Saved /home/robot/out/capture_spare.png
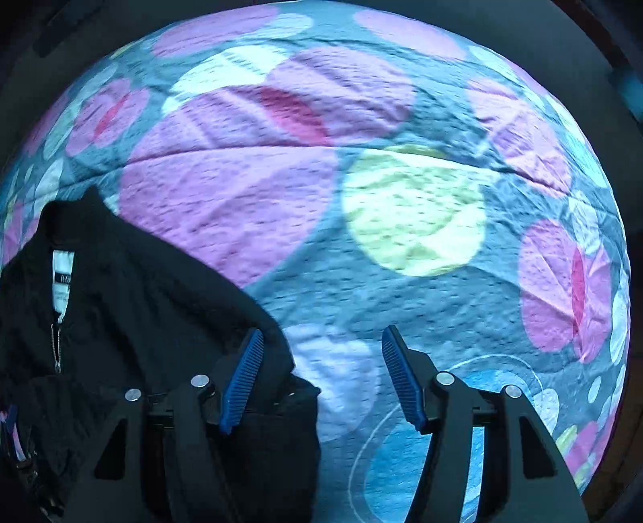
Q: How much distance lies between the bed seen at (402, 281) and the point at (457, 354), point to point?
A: Around 6.2 cm, point to point.
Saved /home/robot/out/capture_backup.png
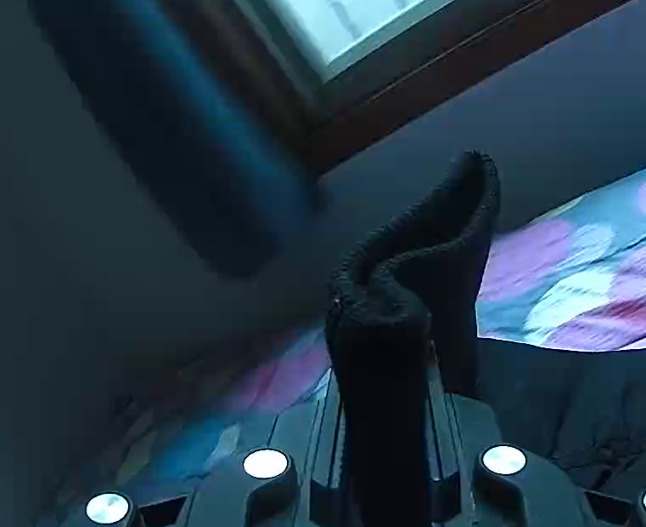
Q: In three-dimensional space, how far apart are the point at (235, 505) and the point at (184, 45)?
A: Estimated: 89.9 cm.
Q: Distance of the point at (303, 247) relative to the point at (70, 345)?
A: 77.0 cm
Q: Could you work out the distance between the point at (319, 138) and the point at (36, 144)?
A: About 70.3 cm.
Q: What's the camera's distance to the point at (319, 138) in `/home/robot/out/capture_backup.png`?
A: That's 89.2 cm.
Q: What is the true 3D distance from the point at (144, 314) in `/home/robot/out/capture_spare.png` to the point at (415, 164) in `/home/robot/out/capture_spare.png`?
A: ~20.4 cm
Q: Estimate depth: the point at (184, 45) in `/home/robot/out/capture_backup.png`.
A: 83.6 cm.
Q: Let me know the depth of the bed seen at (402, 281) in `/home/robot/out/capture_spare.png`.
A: Close to 14.4 cm.
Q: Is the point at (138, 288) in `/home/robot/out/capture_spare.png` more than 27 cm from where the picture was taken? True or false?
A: False
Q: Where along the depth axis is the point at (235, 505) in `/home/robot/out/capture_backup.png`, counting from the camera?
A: It's 6.8 cm away.
